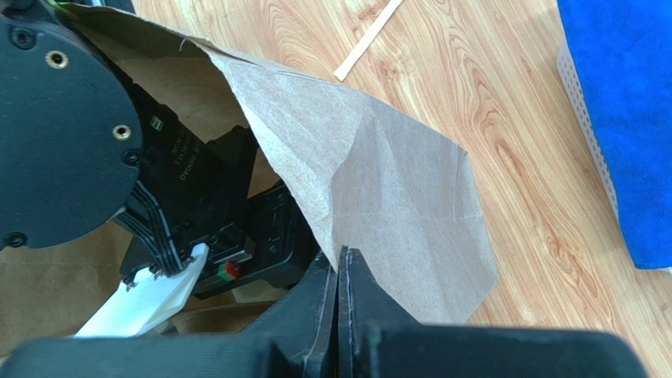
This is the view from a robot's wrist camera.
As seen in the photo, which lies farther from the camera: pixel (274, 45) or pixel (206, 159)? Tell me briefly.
Pixel (274, 45), I'd say.
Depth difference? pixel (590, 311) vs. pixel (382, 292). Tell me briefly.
by 38.6 centimetres
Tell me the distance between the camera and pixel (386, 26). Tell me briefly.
Somewhere near 58.8 centimetres.
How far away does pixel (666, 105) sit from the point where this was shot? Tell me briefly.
About 41.5 centimetres.
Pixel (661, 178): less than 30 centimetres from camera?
No.
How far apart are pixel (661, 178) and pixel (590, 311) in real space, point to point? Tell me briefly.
About 17.0 centimetres.
